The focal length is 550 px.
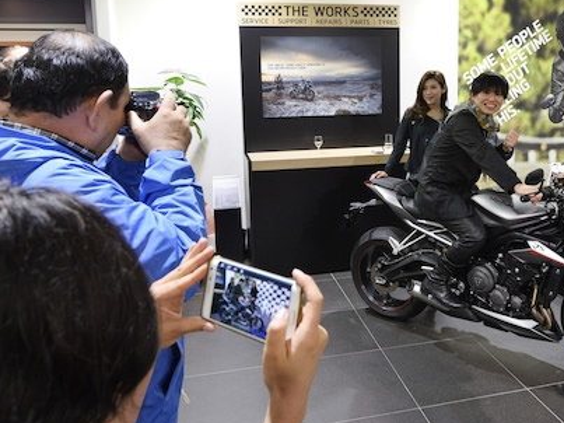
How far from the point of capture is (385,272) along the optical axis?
11.2ft

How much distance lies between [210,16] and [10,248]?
4598 millimetres

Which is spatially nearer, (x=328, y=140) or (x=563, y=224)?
(x=563, y=224)

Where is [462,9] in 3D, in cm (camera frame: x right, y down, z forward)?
(171, -191, 517)

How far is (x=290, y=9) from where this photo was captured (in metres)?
4.67

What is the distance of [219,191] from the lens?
4612mm

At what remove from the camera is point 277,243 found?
4.41m

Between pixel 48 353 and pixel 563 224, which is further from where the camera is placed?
pixel 563 224

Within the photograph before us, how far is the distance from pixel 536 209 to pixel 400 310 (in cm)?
107

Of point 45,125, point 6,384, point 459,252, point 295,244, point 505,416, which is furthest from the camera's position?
point 295,244

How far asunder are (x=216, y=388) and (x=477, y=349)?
1.48 m

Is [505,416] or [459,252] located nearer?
[505,416]

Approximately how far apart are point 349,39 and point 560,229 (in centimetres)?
279

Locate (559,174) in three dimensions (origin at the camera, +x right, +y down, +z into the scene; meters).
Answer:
(1.43, -0.19, 2.81)

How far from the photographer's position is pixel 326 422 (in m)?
2.43

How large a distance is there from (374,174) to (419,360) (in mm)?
1721

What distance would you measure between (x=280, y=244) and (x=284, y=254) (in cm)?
9

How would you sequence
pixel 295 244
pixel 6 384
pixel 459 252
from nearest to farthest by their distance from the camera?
1. pixel 6 384
2. pixel 459 252
3. pixel 295 244

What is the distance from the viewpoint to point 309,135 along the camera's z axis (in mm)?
4878

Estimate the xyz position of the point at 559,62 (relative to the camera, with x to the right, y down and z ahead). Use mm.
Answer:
(2811, -1510, 5540)

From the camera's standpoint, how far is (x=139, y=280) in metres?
0.45

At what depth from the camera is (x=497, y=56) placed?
5326 mm

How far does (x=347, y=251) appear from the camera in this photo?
4.56m
